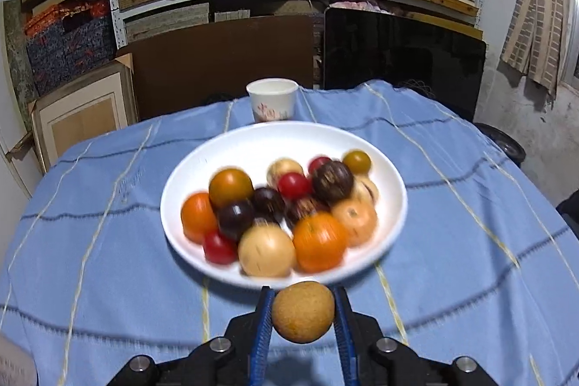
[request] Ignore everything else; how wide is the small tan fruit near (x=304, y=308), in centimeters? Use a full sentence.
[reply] A grasp on the small tan fruit near (x=304, y=308) requires a jaw opening of about 2.6 centimeters.
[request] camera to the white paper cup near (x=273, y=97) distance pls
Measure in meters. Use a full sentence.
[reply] The white paper cup near (x=273, y=97) sits 0.322 meters from the camera.
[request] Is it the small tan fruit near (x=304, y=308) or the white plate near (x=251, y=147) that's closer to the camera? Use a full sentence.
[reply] Between the small tan fruit near (x=304, y=308) and the white plate near (x=251, y=147), the one closer to the camera is the small tan fruit.
